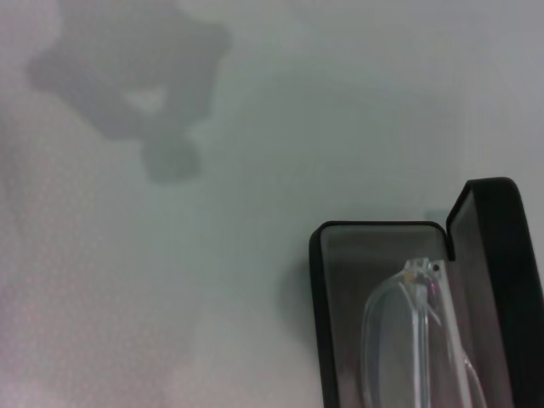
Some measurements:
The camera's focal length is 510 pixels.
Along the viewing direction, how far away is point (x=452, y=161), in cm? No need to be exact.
I'd estimate 28 cm.
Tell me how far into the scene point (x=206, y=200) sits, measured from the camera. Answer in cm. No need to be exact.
The camera is 24 cm from point (x=206, y=200).
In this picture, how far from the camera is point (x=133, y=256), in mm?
I'd estimate 225 mm.
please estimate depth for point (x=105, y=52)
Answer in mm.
I'd say 256 mm.
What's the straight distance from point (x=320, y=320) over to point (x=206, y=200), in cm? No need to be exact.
The distance is about 8 cm.
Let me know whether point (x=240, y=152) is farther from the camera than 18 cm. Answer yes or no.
yes
